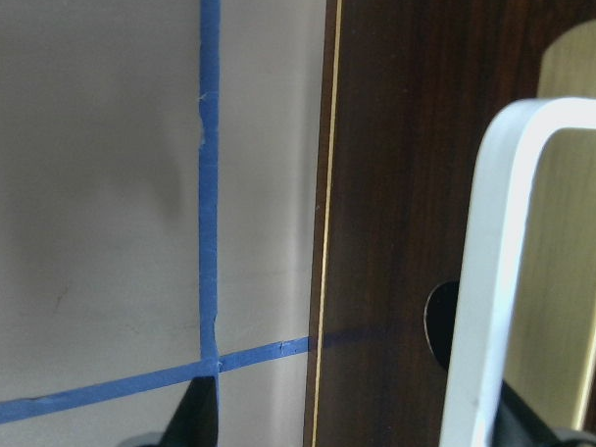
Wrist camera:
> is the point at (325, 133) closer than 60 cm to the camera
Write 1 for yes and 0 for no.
1
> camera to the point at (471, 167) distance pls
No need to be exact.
about 17 cm
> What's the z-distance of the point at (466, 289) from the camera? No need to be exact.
about 13 cm
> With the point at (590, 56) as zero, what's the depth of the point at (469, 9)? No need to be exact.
about 4 cm
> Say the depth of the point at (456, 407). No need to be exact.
about 14 cm
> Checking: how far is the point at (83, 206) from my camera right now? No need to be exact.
about 21 cm
